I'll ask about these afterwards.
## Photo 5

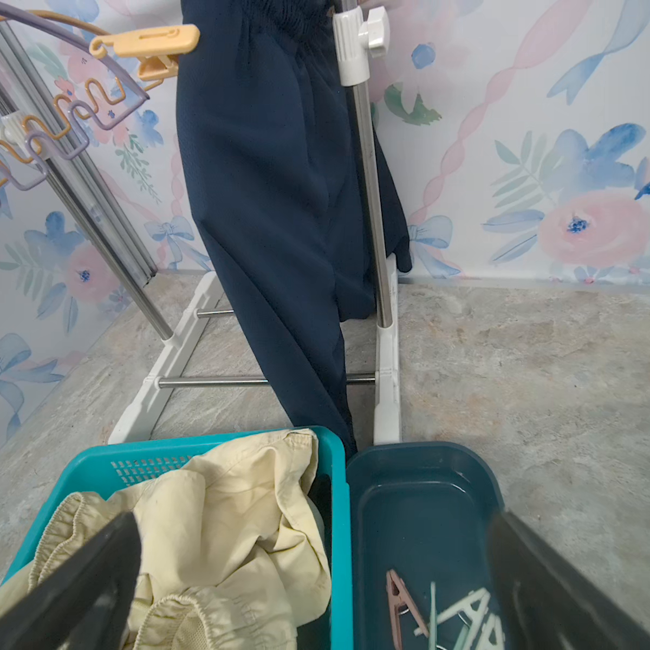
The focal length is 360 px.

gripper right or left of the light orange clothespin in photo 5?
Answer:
Right.
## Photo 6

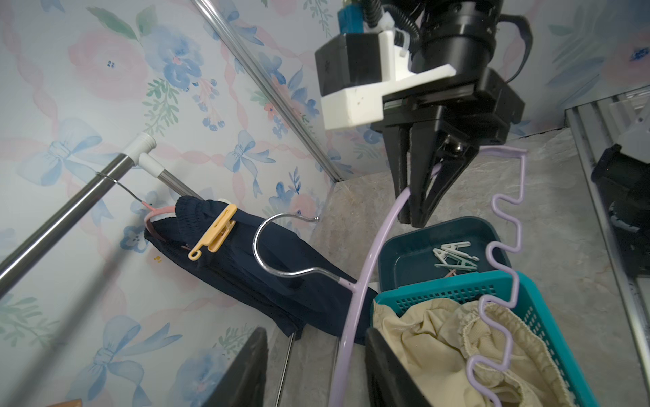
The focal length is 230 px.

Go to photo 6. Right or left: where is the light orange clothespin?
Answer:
Left.
